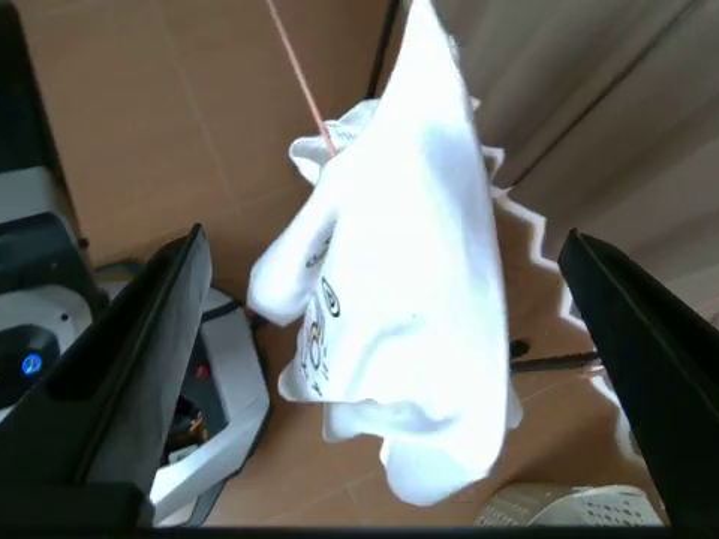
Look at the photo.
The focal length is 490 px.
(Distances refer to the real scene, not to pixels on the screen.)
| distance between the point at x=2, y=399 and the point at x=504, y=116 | 1.27 m |
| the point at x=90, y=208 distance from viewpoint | 1.27 m |
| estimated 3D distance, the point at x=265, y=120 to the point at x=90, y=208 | 0.54 m |
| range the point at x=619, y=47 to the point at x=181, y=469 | 1.18 m |
